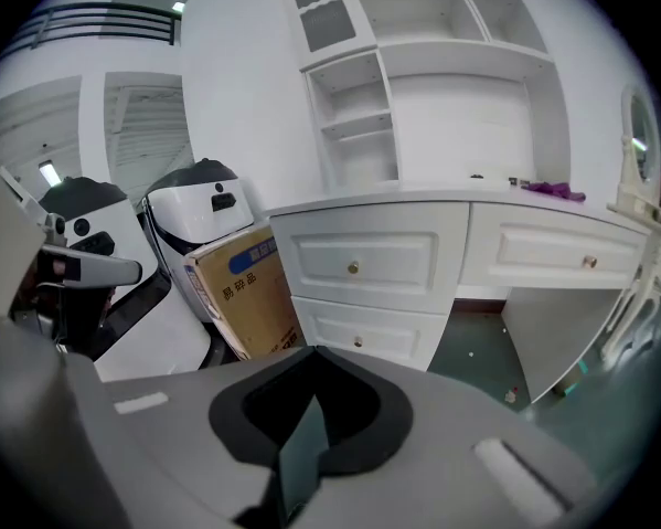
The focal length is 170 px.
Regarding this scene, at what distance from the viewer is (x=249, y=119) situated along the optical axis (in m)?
0.763

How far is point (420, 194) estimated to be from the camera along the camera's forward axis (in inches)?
8.86

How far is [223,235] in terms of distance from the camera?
756 mm

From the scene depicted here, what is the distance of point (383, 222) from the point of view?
0.879ft

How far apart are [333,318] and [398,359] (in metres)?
0.220

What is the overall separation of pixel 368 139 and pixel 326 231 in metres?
0.656

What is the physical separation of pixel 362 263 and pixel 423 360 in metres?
0.324

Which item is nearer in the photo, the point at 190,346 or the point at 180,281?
the point at 190,346

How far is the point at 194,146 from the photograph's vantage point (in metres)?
1.021

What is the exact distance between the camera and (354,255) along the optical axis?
319 mm

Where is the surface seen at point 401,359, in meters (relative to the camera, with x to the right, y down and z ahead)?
(0.197, 0.261, 0.408)

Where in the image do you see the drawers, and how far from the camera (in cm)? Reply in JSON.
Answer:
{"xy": [354, 267], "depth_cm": 32.4}

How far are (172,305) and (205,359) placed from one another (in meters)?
0.301

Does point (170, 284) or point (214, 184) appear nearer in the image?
point (170, 284)

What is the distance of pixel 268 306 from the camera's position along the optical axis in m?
0.700

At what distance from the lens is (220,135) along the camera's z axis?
88.3cm

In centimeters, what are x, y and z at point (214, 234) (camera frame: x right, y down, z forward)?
(-56.6, -14.8, 70.6)

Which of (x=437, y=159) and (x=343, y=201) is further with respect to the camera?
(x=437, y=159)
